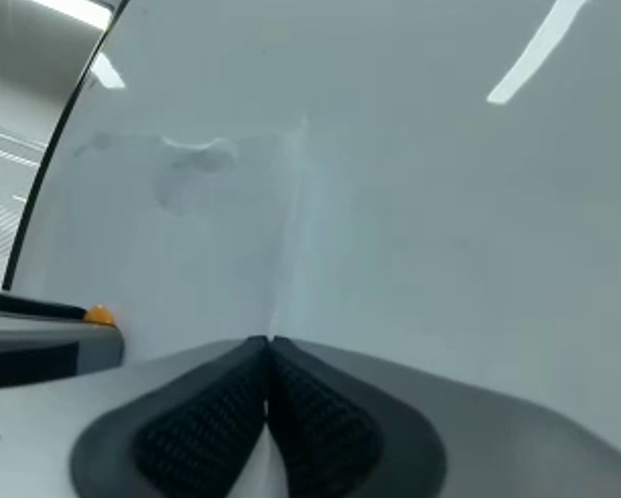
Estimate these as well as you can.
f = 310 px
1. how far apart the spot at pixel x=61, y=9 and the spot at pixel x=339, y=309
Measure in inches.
96.5 inches
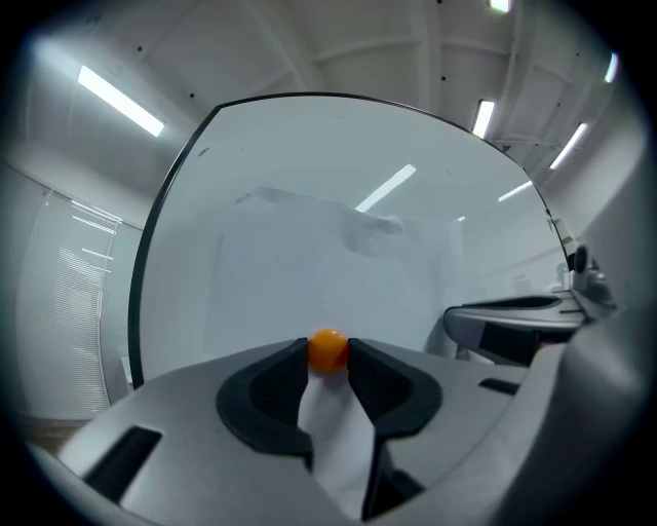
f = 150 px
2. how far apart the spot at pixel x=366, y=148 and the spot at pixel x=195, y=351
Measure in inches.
11.8 inches
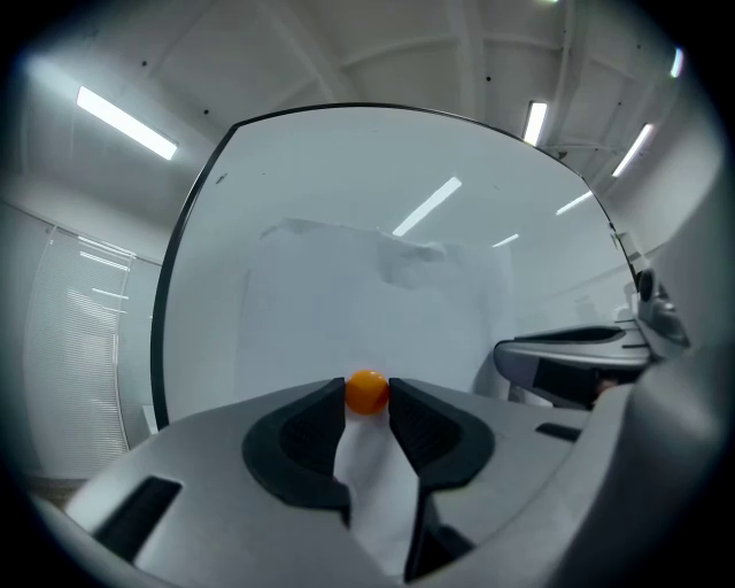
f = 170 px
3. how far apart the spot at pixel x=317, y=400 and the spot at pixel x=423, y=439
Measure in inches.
2.0 inches
